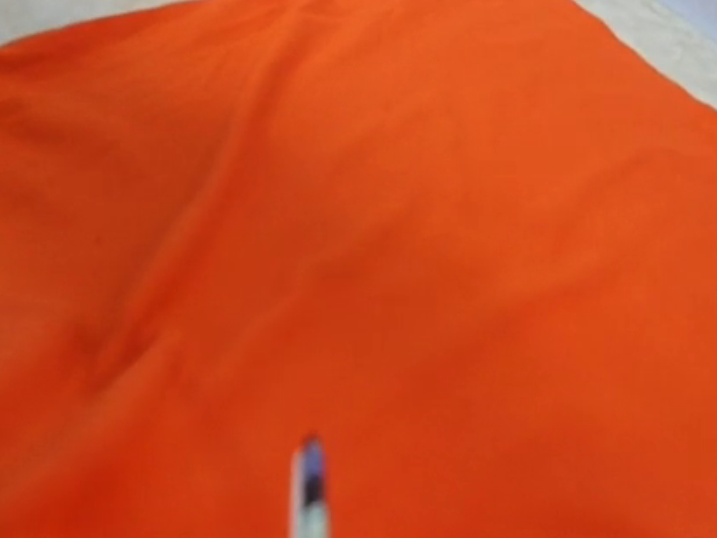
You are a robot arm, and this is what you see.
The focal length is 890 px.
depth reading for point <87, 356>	28.1 centimetres.
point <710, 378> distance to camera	34.0 centimetres.
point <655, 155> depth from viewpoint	44.1 centimetres.
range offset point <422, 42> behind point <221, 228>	13.1 centimetres.
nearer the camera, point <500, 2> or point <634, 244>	Point <634, 244>.
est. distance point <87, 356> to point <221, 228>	7.8 centimetres.
